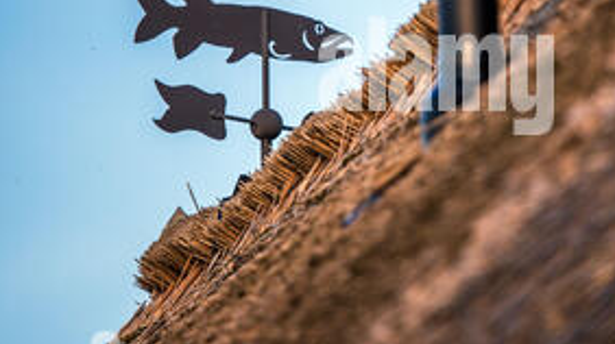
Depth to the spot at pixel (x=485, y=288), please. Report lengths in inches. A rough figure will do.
50 in.

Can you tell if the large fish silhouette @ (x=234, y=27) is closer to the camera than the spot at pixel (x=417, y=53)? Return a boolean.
false

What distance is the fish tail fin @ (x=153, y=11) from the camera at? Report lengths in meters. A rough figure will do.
The fish tail fin @ (x=153, y=11) sits about 3.77 m away.

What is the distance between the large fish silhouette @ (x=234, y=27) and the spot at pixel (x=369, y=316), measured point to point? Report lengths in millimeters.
Approximately 2742 mm.

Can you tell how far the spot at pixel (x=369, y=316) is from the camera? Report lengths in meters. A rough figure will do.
About 1.29 m from the camera.

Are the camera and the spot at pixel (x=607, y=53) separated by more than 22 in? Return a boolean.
true

